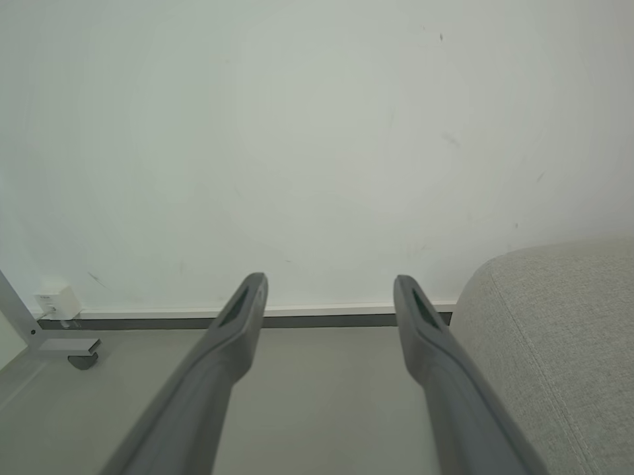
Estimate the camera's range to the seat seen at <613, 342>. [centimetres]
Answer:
around 24.1 centimetres
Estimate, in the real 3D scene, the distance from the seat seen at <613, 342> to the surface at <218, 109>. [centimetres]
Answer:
around 66.3 centimetres
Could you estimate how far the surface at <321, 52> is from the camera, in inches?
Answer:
around 21.9 inches
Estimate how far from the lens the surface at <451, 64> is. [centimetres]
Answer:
around 52.7 centimetres
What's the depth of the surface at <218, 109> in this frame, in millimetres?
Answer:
around 630 millimetres
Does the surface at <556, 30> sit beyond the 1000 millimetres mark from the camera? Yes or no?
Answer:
no
